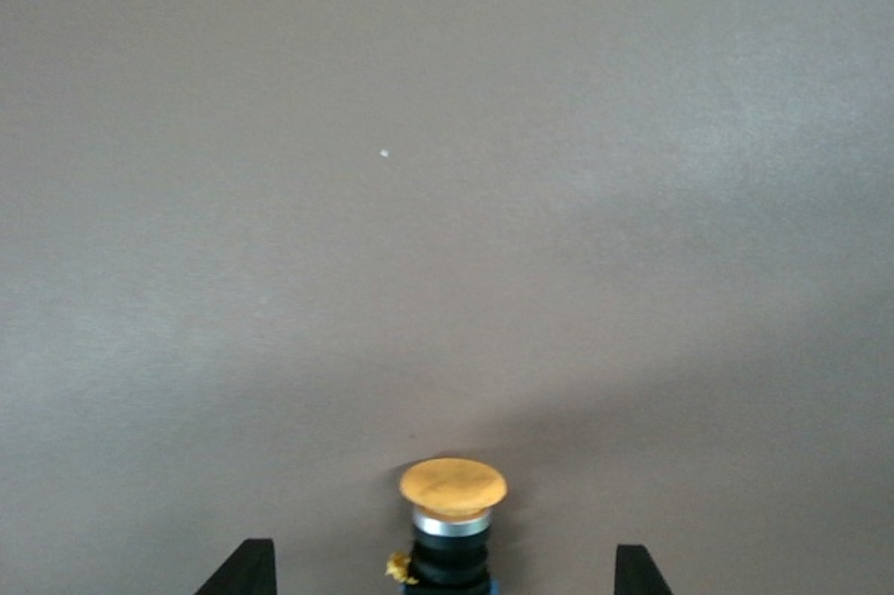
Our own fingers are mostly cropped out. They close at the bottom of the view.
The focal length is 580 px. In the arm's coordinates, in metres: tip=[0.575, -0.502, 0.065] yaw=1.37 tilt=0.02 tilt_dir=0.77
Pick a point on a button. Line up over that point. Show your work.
Button: at (448, 570)
Where the gripper would land: (451, 522)
Error right in the image: about -0.002 m
Error up in the image: about -0.019 m
Image right, in the arm's axes = (cos(yaw), sin(yaw)) = (cos(1.37), sin(1.37)) = (0.199, 0.980)
Image up, in the arm's axes = (-sin(yaw), cos(yaw)) = (-0.980, 0.199)
Move = error right * image right + error up * image up = -0.002 * (0.199, 0.980) + (-0.019) * (-0.980, 0.199) = (0.018, -0.006) m
Goal = tip + move = (0.575, -0.502) + (0.018, -0.006) = (0.593, -0.508) m
Length of the move = sqrt(0.018^2 + (-0.006)^2) = 0.019 m
Lined up to begin with (within 0.02 m)? 0.019 < 0.02, so yes
